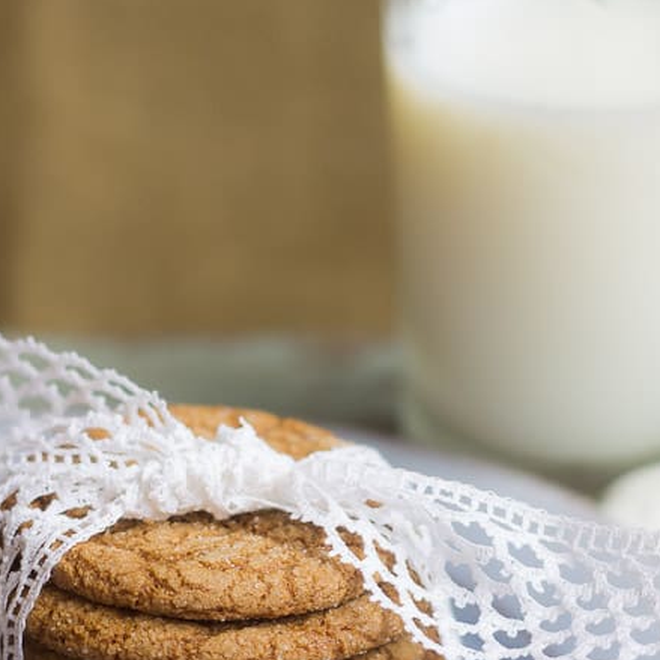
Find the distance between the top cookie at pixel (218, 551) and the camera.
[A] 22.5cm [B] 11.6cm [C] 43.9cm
C

